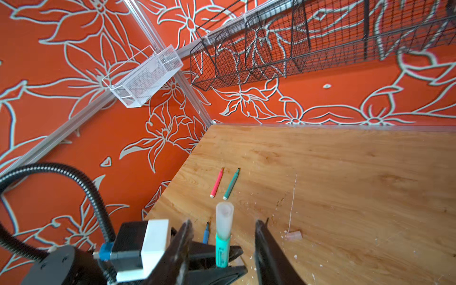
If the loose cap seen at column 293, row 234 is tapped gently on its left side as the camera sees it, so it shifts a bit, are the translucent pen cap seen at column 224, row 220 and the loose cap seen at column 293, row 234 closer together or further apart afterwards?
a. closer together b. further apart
b. further apart
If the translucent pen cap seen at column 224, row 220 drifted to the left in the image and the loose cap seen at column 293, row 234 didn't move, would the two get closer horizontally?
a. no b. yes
a. no
